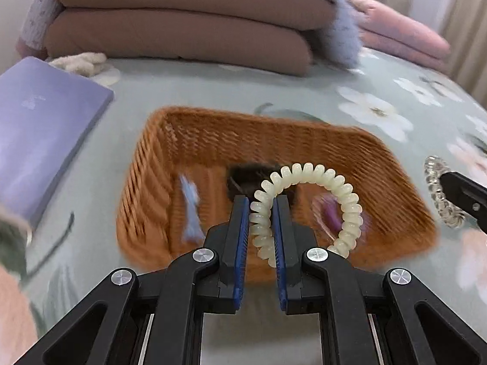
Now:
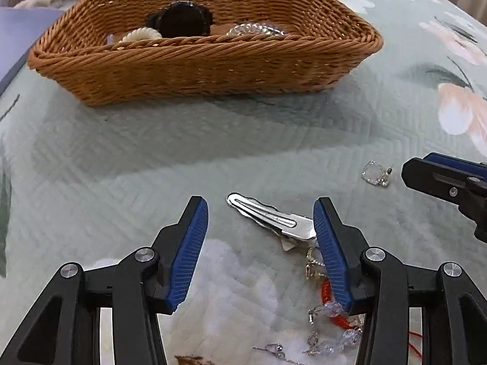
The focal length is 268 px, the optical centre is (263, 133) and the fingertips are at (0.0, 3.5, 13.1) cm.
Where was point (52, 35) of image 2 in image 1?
[137, 199]
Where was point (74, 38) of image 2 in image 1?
[155, 193]
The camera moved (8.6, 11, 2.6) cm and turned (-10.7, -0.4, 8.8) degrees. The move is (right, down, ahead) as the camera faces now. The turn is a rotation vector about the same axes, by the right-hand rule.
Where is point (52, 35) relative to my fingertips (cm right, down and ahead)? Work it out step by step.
In image 1: (137, 199)
Lens distortion: too large to triangulate
Estimated depth ≈ 15.8 cm
Right of the camera ≈ -17.3 cm
Down from the camera ≈ -8.1 cm
From the fingertips = (right, down, depth) − fingertips = (-17.3, -8.1, 15.8) − (0.0, 3.5, 13.1) = (-17.3, -11.6, 2.7) cm
Would the fingertips close on that exact spot? no
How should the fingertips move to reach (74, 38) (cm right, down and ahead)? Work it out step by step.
In image 1: (155, 193)
Lens distortion: too large to triangulate
Estimated depth ≈ 19.3 cm
Right of the camera ≈ -17.6 cm
Down from the camera ≈ -8.9 cm
From the fingertips = (right, down, depth) − fingertips = (-17.6, -8.9, 19.3) − (0.0, 3.5, 13.1) = (-17.6, -12.4, 6.2) cm
Would the fingertips close on that exact spot? no
